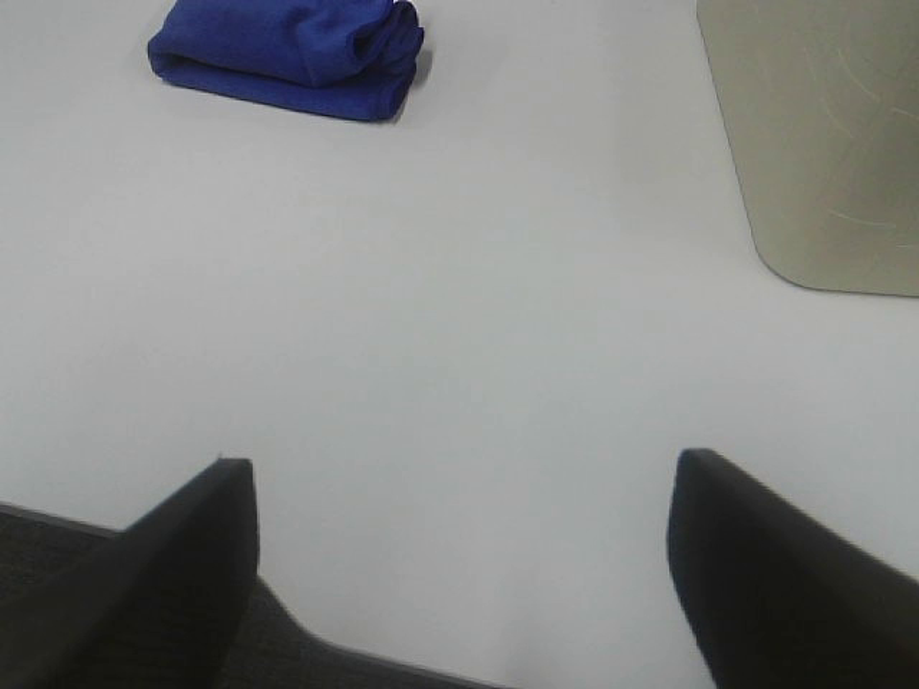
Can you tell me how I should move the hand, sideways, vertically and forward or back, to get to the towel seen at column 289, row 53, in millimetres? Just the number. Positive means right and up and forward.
(-104, 66, 409)
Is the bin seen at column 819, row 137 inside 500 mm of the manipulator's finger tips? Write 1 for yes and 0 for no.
1
